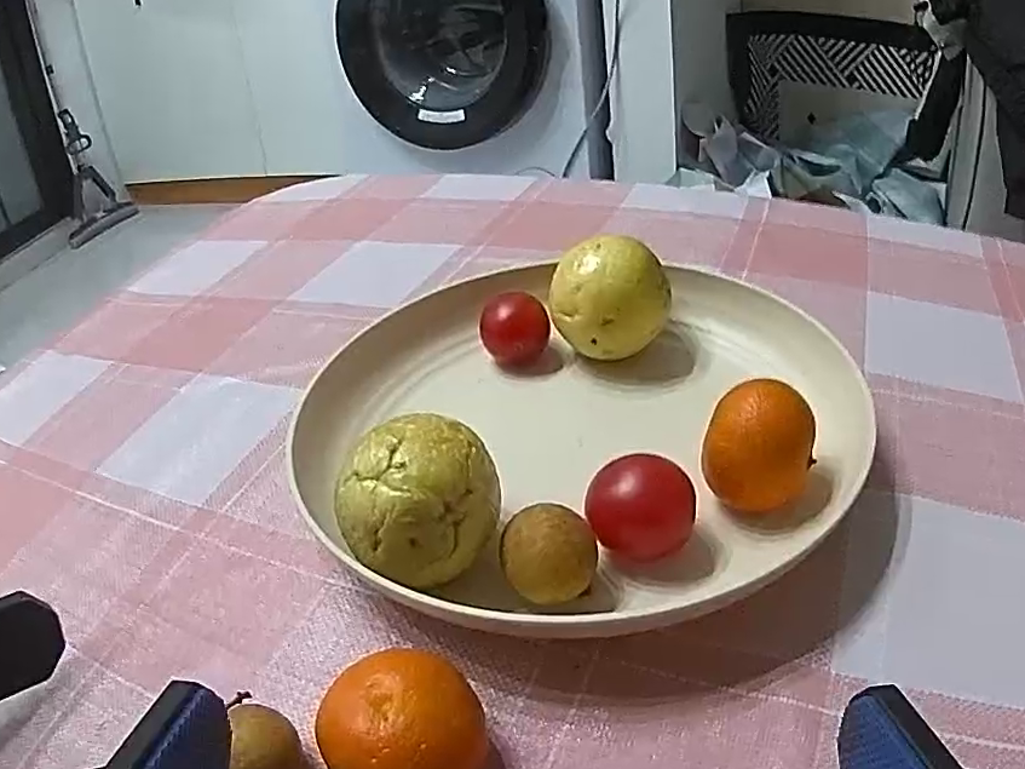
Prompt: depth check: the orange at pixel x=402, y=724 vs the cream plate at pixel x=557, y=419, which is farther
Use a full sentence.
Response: Seen from the camera, of the orange at pixel x=402, y=724 and the cream plate at pixel x=557, y=419 the further one is the cream plate.

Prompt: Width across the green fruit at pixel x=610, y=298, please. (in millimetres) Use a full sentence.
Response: The span of the green fruit at pixel x=610, y=298 from edge to edge is 46 millimeters.

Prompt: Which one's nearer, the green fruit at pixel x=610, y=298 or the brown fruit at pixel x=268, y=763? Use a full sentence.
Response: Of the green fruit at pixel x=610, y=298 and the brown fruit at pixel x=268, y=763, the lower depth value goes to the brown fruit.

